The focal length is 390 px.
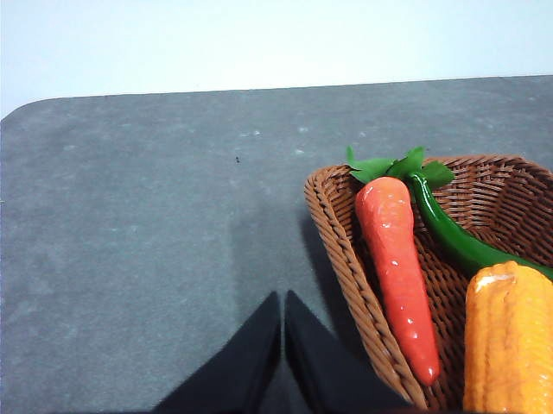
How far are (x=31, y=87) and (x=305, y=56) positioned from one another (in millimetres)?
467

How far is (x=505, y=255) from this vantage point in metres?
0.27

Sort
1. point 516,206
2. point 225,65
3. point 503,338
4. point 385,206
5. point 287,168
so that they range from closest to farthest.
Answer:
point 503,338 → point 385,206 → point 516,206 → point 287,168 → point 225,65

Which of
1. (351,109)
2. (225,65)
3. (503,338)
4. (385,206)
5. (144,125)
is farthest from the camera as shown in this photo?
(225,65)

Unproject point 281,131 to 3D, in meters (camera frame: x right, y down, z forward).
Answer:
(-0.009, -0.106, 0.553)

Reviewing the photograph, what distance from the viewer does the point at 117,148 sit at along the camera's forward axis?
505mm

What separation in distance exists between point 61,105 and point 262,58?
13.52 inches

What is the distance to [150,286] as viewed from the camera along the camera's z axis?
29.8 centimetres

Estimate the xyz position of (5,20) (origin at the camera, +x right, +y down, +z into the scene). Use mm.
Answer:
(-432, -286, 597)

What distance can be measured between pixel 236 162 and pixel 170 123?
16.6 centimetres

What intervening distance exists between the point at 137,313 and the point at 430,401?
194 mm

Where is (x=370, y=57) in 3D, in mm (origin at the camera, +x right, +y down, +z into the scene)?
(151, -273, 720)

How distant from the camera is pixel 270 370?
0.09m

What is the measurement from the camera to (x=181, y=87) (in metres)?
0.70

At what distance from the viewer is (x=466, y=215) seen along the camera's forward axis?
0.34 metres

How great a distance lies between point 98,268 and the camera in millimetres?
315

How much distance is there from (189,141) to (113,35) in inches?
10.44

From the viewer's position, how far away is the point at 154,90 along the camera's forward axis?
69.6 centimetres

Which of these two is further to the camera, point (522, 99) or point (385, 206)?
point (522, 99)

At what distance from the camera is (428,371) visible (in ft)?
0.68

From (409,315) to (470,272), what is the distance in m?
0.08

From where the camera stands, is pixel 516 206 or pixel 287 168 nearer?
pixel 516 206

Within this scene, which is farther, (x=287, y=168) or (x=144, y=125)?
(x=144, y=125)
